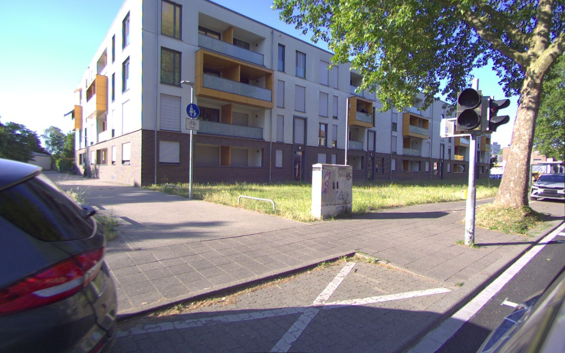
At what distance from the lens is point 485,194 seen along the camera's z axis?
18.1 metres

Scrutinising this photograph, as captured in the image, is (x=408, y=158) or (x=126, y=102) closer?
(x=126, y=102)

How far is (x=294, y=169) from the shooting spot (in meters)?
29.0

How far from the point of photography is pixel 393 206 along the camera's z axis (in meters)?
10.4

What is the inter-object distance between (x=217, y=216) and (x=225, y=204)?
2709mm

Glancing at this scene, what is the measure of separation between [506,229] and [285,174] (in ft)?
62.5

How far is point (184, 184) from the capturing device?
63.5ft

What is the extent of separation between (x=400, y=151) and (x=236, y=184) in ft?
88.5

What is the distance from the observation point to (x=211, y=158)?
23.1m

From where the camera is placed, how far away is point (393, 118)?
37585mm

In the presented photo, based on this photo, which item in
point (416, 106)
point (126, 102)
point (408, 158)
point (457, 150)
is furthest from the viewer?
point (457, 150)

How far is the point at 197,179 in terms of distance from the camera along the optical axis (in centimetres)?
2044

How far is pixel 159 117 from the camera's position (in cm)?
1865

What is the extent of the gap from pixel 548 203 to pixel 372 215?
1226 centimetres

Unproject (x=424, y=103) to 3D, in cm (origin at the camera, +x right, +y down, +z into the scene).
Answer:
(2152, -995, 4325)

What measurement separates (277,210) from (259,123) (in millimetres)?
16888

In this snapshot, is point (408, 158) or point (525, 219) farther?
point (408, 158)

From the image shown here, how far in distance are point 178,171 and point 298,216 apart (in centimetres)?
1383

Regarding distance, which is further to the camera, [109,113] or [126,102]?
[109,113]

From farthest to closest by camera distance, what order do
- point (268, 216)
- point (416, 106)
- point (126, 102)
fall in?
point (126, 102)
point (416, 106)
point (268, 216)

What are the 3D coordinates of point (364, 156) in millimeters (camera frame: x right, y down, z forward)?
(9883, -1846, 33711)

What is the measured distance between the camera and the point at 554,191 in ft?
52.5

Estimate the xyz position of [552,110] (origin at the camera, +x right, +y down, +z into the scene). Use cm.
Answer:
(3653, -809, 3902)
